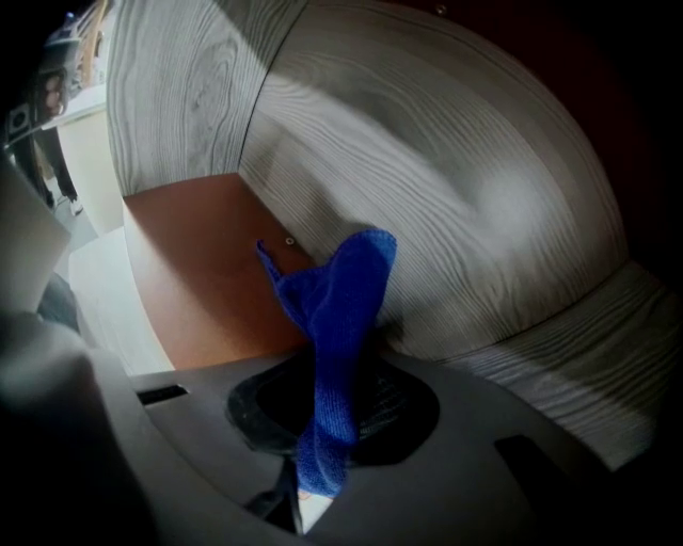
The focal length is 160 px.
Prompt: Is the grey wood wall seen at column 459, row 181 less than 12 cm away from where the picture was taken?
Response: yes

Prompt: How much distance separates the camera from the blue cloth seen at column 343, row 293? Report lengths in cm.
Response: 9.8 cm

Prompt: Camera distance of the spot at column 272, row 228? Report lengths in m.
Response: 0.149 m

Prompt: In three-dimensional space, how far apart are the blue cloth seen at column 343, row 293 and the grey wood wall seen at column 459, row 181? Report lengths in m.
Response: 0.093 m

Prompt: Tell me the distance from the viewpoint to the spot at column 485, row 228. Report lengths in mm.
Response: 70 mm

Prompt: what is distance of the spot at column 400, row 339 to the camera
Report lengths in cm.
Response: 13.5 cm

